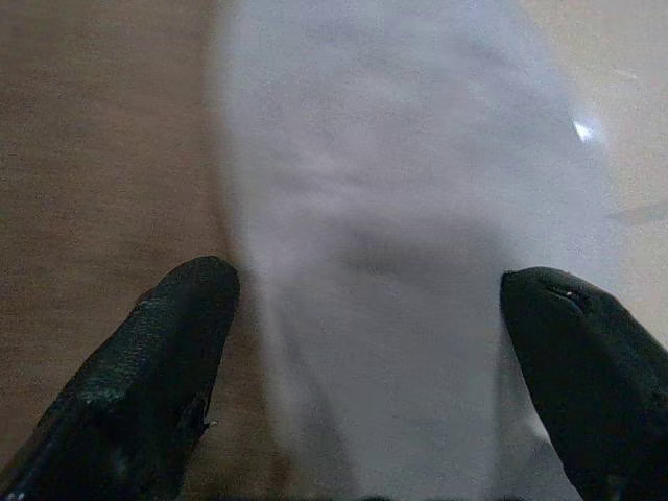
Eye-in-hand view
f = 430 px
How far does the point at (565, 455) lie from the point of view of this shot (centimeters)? 7.9cm
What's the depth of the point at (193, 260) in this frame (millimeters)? 101mm
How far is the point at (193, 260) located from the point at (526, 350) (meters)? 0.078m
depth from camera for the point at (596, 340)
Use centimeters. 7.0cm
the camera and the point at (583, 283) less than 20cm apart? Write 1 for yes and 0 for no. 1
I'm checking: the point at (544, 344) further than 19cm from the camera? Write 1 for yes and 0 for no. 0
